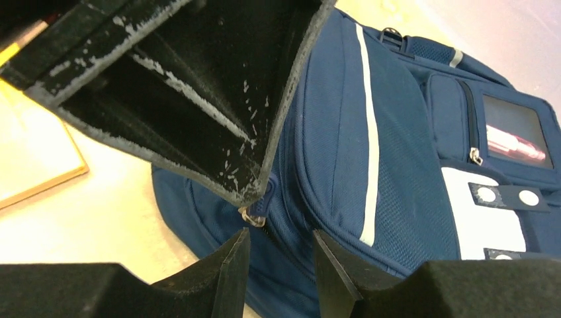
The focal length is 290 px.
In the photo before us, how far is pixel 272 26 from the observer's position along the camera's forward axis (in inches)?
2.99

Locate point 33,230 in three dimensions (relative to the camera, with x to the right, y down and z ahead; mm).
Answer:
(-184, 50, 207)

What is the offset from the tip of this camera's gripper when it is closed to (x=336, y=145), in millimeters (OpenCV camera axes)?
(34, -47, 31)

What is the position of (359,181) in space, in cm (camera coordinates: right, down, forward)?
(4.5, 1.1, 17.5)

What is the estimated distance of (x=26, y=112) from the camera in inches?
8.83

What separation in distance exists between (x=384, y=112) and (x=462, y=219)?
0.113m

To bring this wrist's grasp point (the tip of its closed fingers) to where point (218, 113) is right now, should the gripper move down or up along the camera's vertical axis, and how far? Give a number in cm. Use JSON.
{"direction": "up", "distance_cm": 5.1}

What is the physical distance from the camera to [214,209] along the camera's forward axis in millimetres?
196

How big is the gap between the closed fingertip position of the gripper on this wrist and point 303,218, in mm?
17

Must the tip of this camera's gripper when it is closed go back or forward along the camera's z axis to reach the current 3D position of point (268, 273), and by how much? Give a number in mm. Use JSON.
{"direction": "forward", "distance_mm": 52}

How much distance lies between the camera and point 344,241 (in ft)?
0.491

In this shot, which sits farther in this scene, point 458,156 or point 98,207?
point 458,156

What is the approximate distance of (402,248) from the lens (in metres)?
0.173

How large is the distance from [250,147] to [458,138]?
264mm

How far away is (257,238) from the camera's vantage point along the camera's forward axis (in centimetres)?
18.8

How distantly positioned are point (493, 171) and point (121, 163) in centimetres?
34.4

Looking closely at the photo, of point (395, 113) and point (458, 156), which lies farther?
point (458, 156)

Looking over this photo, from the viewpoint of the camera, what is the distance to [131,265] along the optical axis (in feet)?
0.715

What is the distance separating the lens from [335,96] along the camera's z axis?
19.7cm

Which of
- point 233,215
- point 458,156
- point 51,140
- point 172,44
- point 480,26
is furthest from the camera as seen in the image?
point 480,26

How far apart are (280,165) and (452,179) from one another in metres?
0.181

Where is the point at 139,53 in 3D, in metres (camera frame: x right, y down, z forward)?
(-0.033, -0.024, 0.064)

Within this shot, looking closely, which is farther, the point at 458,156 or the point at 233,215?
the point at 458,156

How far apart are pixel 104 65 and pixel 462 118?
0.331m

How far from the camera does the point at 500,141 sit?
304mm

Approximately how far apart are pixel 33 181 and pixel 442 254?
0.300 metres

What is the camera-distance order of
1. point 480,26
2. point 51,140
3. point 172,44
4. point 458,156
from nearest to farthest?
point 172,44
point 51,140
point 458,156
point 480,26
